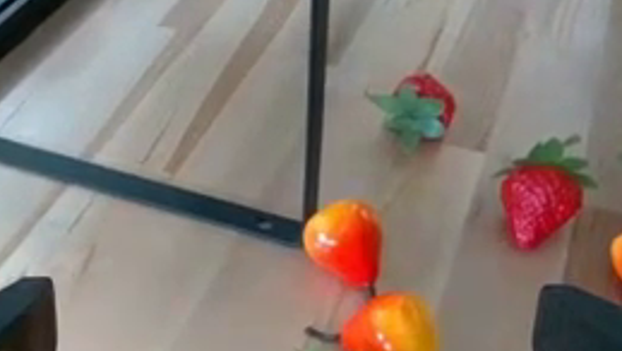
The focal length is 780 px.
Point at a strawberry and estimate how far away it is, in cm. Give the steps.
Position in the image: (546, 176)
Edge pixels: (506, 219), (581, 159)
Size in pixels = √((581 - 506)² + (219 - 159)²) = 96 px
Physical size ≈ 4.1 cm
Distance from the camera = focal length × physical size / size in pixels = 780 × 4.1 / 96 = 33.3 cm
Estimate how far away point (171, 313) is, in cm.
31.5
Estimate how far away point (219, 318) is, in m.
0.31
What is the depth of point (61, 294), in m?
0.32
